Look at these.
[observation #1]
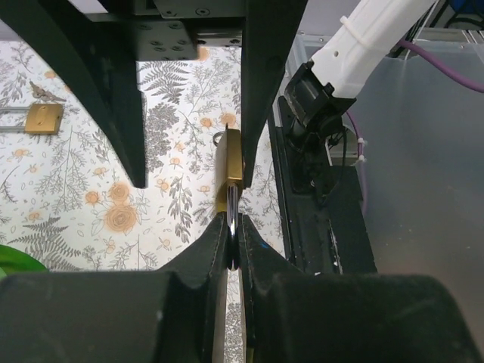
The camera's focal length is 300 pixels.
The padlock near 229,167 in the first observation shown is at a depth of 13.3 cm.
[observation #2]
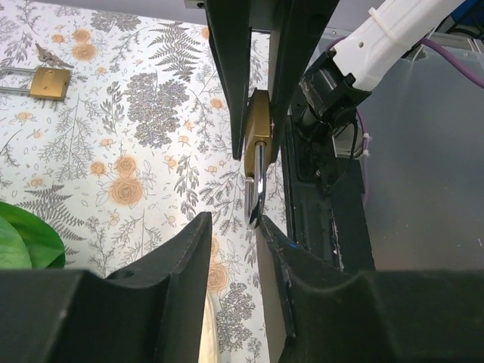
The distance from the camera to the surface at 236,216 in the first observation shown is 12.5 cm.
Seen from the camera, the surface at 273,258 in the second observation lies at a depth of 8.9 cm.
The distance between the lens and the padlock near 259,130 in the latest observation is 13.3 cm.
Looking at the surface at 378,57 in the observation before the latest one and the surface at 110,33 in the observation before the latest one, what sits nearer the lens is the surface at 110,33 in the observation before the latest one.
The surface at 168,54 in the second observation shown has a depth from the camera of 54.4 cm.
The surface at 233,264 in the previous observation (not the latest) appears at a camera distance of 12.0 cm.
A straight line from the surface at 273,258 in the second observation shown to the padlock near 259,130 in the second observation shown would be 6.4 cm long.
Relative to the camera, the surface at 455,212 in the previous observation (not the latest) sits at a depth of 48.4 cm.
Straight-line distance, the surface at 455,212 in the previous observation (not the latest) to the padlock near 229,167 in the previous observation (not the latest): 50.9 cm.
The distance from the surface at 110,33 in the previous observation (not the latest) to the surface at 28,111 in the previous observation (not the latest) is 45.9 cm.
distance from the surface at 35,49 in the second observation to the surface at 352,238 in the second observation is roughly 60.8 cm
